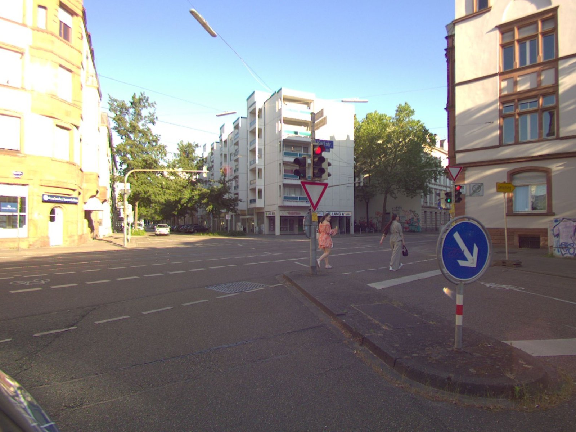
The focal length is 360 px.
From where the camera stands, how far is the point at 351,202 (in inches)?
2007

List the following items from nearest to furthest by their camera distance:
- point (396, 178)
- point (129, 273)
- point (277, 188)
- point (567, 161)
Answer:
1. point (129, 273)
2. point (567, 161)
3. point (277, 188)
4. point (396, 178)

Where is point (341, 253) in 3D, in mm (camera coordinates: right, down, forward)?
(2624, 1765, 17465)

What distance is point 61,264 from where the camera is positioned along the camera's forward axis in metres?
13.4

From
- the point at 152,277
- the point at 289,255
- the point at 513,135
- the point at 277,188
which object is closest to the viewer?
the point at 152,277

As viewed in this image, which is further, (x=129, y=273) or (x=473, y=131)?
(x=473, y=131)

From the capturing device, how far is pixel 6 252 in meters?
18.6

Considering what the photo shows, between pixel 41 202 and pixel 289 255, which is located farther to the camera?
pixel 41 202

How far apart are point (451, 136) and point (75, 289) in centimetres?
2260

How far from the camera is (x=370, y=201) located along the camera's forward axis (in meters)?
66.0

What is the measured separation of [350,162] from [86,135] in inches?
1333

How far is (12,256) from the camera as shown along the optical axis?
17.3 metres

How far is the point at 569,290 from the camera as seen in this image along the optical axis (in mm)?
7867

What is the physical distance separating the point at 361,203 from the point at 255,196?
25212 millimetres

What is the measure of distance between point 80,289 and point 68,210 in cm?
1768

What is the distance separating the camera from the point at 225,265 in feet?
39.5

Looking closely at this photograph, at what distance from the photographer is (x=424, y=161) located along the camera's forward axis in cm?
6108

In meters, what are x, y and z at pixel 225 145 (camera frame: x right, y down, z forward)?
(-12.18, -13.48, 71.54)

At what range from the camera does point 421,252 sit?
1888 cm

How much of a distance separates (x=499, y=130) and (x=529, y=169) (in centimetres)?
270

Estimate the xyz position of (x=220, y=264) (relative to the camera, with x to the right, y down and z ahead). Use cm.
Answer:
(-234, 163, 1265)

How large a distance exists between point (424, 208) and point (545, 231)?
4327 cm

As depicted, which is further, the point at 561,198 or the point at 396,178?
the point at 396,178
